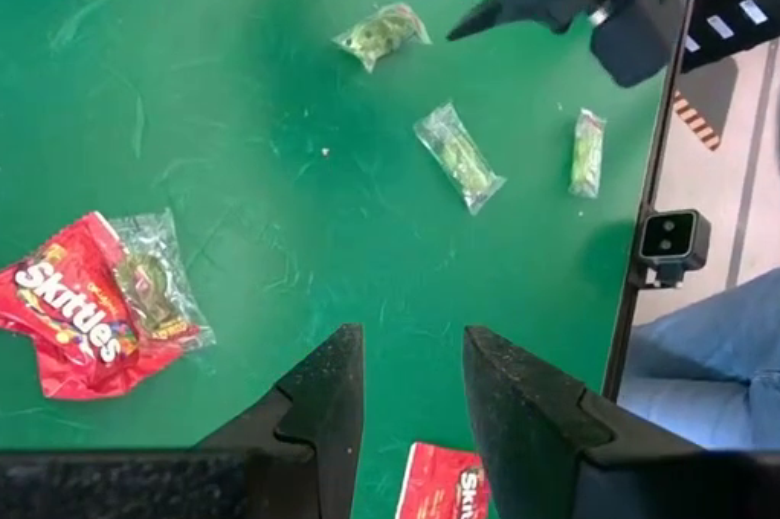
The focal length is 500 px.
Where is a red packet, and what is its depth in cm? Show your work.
Location: (69, 307)
Opposite edges: (32, 255), (118, 394)
Size in pixels = sqrt((118 - 32)^2 + (394 - 255)^2) = 163 px
True size ≈ 7.6 cm
Distance from the camera = focal length * true size / size in pixels = 500 * 7.6 / 163 = 23.3 cm
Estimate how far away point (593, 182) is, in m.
0.41
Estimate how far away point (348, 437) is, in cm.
7.8
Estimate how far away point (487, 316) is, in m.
0.36
